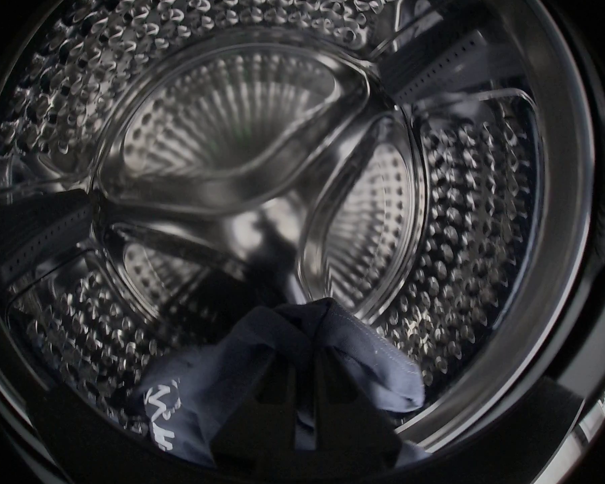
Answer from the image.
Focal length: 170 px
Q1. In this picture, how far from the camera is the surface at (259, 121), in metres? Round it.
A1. 0.16 metres or so.

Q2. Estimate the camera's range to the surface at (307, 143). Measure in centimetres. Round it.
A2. Maybe 17 centimetres.

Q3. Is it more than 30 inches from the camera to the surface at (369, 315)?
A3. no

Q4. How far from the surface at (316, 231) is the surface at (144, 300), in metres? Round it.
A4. 0.25 metres or so.

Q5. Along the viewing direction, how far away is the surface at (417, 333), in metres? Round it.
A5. About 0.22 metres.

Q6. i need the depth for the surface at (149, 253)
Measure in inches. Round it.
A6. About 7 inches from the camera.

